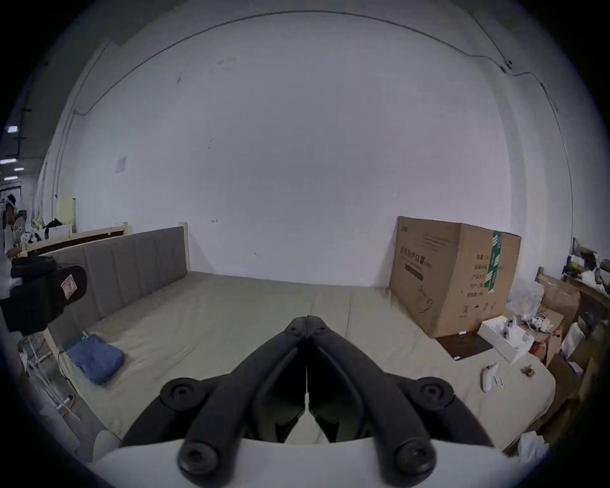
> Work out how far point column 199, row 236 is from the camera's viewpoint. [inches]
~47.3 inches
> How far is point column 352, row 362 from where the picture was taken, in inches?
~2.3 inches
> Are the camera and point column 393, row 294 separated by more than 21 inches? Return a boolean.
True
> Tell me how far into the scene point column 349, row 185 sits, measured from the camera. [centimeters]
~107.1 centimeters
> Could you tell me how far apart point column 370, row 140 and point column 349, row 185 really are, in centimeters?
~34.7 centimeters
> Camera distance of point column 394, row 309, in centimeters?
~84.6 centimeters
